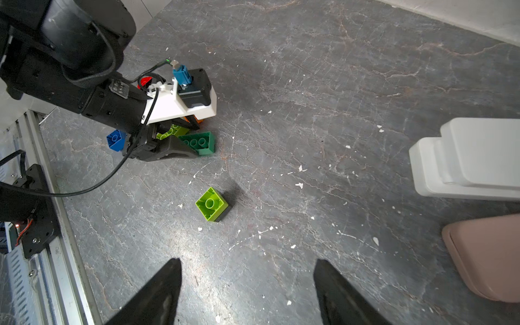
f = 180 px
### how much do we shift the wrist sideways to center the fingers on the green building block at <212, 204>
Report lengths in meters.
0.060 m to the left

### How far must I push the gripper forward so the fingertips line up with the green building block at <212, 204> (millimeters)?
About 155 mm

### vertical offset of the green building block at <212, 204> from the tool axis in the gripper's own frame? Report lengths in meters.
0.086 m down

